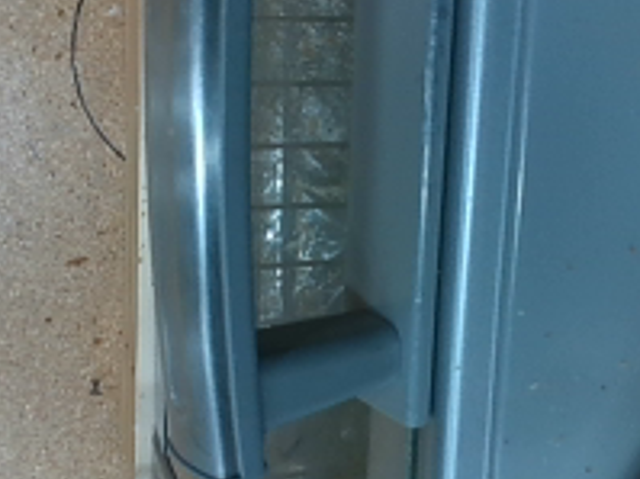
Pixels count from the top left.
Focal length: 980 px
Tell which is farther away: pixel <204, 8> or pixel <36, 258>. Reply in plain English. Probably pixel <36, 258>.
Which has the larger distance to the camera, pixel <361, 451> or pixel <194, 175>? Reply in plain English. Pixel <361, 451>, I'd say.
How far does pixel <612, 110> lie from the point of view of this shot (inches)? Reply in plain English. About 7.2 in.
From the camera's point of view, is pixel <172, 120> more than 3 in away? Yes
